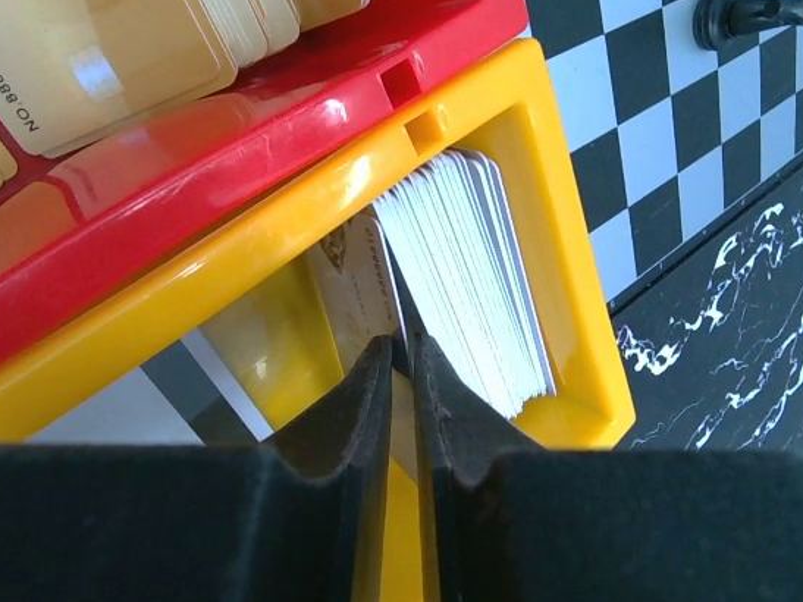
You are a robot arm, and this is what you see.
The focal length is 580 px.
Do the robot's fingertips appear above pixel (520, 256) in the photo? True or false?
False.
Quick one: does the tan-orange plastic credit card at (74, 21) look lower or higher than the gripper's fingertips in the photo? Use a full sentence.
The tan-orange plastic credit card at (74, 21) is higher in the photo.
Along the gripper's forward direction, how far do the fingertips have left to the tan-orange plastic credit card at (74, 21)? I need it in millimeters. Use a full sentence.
In the gripper's forward direction, the gap from the tips to the tan-orange plastic credit card at (74, 21) measures 38 millimeters.
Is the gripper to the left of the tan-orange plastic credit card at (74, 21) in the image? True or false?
False
